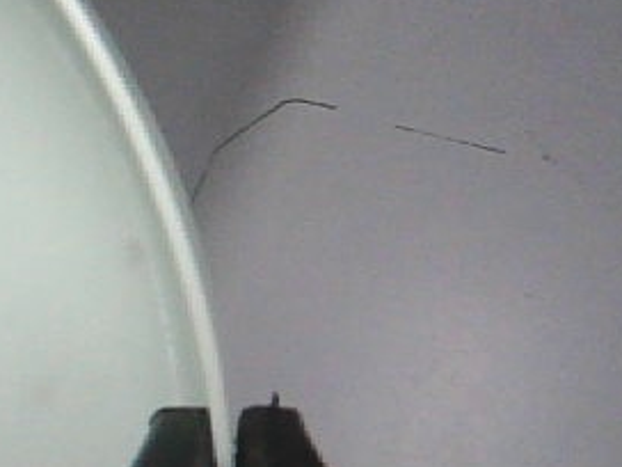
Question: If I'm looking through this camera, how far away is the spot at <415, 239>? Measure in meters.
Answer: 1.40

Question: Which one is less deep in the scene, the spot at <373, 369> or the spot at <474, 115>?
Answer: spot at <373, 369>

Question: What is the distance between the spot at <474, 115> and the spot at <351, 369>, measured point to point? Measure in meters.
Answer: 0.42

